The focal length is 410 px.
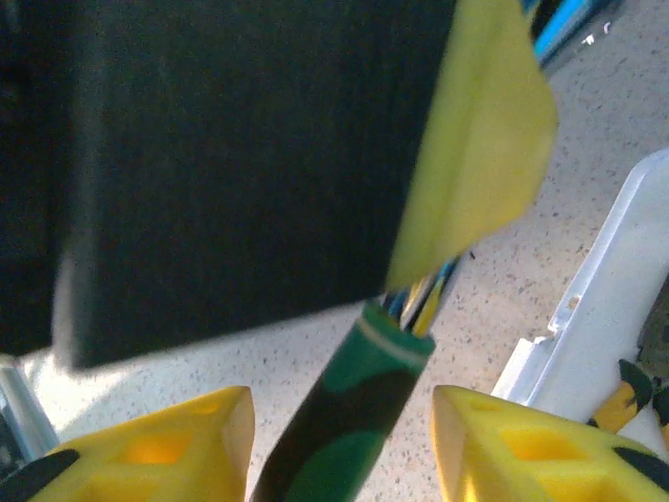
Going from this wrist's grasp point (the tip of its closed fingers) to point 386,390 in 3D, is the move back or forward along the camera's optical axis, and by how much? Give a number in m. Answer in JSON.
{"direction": "back", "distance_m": 0.022}

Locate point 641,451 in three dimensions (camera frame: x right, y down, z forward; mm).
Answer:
(47, 30, 62)

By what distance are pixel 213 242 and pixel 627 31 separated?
0.38 m

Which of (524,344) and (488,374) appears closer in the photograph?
(524,344)

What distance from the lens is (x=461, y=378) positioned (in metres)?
0.26

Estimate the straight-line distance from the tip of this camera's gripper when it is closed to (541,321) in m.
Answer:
0.21

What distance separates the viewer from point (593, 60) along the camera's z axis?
29.8cm

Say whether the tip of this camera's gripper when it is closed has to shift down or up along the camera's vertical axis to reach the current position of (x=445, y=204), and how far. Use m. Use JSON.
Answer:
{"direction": "up", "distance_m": 0.040}

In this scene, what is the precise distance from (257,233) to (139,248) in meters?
0.01

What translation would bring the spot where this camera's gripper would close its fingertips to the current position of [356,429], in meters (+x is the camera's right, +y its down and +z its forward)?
(0.002, -0.004, -0.022)

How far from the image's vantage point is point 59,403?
0.41m

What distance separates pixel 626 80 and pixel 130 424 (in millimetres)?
354

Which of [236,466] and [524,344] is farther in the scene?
[524,344]

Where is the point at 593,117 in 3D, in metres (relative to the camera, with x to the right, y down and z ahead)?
(0.180, -0.096, 0.284)

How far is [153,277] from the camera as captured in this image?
0.125 feet

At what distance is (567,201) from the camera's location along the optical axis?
0.27 metres

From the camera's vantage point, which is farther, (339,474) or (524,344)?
(524,344)

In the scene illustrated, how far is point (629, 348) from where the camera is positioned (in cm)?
22.7

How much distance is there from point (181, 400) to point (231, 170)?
35.6 centimetres

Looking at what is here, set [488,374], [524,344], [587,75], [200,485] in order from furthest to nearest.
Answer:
[587,75], [488,374], [524,344], [200,485]

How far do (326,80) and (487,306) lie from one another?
0.849 ft

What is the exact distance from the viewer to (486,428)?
0.228ft

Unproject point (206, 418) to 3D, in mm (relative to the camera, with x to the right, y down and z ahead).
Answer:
(-24, 30, 74)

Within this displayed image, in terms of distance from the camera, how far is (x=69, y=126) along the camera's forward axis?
36 mm

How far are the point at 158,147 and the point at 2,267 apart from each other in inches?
0.88

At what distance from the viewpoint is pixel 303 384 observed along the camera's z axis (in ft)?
1.00

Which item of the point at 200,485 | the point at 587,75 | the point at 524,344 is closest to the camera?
the point at 200,485
